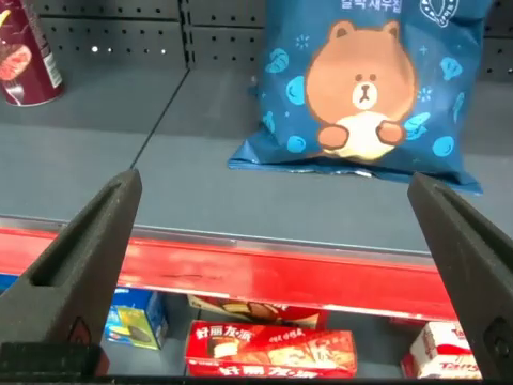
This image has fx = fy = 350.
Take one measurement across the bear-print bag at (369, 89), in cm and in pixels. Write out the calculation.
Actual size ~ 17.5 cm
Endpoints: (258, 84), (470, 95)
Size in the image = sqrt((470 - 258)**2 + (95 - 84)**2) = 212 px
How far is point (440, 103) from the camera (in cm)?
27.5
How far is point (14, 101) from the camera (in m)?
0.389
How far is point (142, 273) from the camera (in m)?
0.273
